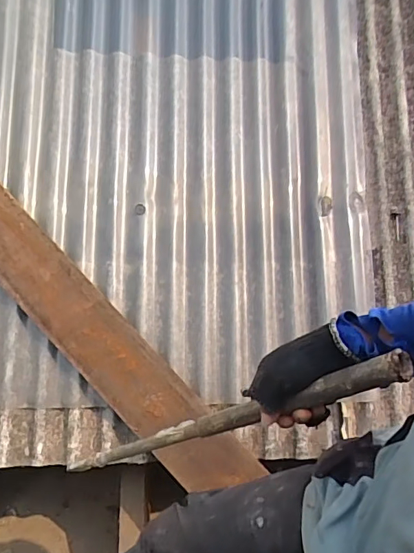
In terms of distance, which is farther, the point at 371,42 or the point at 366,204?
the point at 371,42

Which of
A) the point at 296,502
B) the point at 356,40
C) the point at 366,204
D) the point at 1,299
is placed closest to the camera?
the point at 296,502

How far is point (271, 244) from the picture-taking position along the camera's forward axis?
3.941ft

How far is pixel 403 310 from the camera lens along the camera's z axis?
47.4 cm

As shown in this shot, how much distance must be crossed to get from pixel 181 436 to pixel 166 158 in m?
0.816

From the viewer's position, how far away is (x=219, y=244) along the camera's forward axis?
120.7cm

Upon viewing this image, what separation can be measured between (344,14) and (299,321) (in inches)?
35.11

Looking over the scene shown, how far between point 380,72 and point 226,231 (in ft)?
2.101

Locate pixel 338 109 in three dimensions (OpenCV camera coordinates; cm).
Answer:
(35.8, -44.9, 129.7)

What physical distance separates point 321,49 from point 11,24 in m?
0.822

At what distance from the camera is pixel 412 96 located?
4.374 ft

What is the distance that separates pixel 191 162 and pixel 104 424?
68.3cm

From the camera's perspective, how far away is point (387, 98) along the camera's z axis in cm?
132.6

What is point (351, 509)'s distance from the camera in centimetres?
45.9

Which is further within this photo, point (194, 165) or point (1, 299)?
point (194, 165)

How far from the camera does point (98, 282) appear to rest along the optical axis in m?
1.145

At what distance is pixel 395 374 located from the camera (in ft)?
1.354

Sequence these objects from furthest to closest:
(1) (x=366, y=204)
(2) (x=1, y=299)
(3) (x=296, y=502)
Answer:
(1) (x=366, y=204) → (2) (x=1, y=299) → (3) (x=296, y=502)

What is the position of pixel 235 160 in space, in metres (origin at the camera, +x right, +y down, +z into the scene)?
(0.076, -0.305, 1.266)

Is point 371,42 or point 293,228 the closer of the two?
point 293,228

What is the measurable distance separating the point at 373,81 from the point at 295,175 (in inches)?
14.50

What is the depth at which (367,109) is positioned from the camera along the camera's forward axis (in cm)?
130.7

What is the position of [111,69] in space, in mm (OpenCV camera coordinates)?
(-252, -544, 1294)
